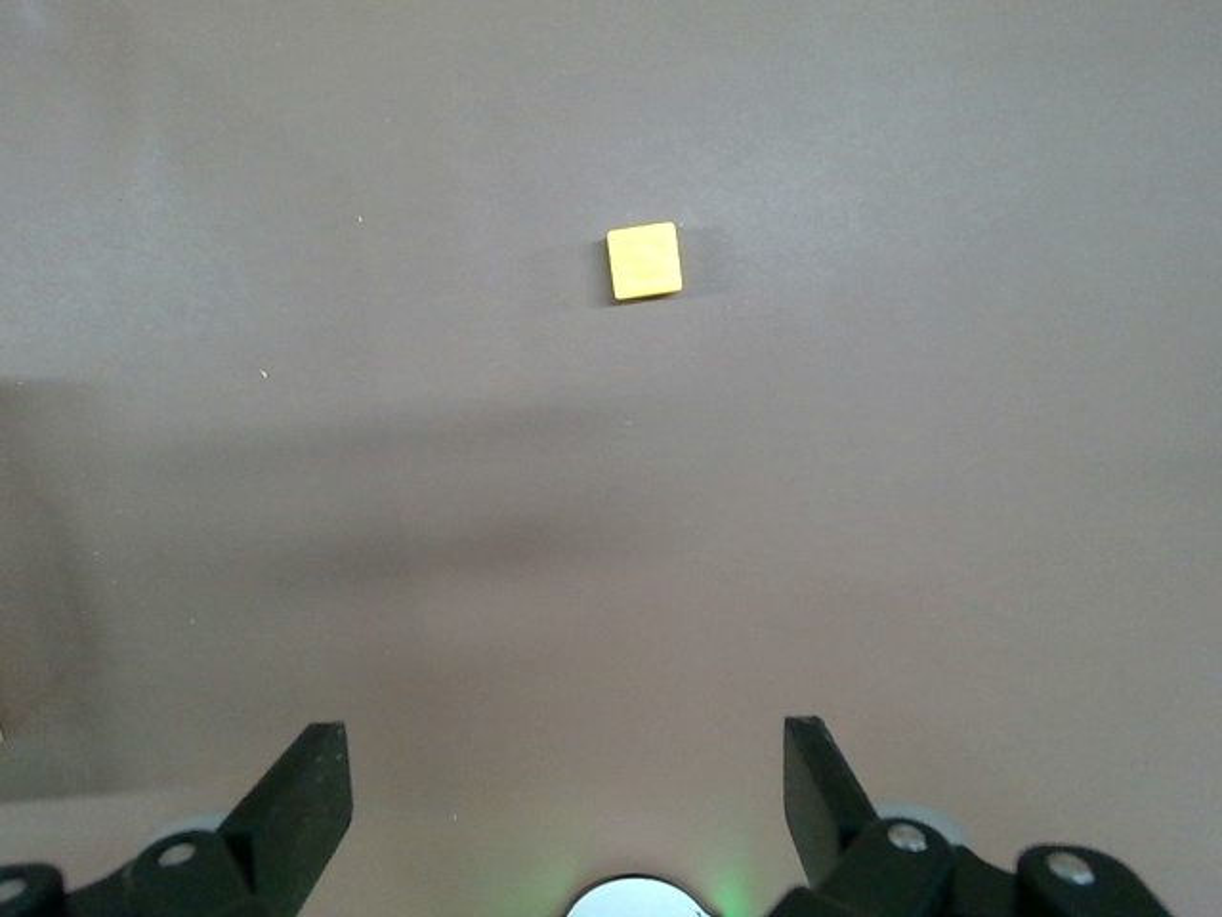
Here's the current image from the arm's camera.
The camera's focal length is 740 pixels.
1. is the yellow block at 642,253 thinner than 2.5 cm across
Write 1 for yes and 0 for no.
0
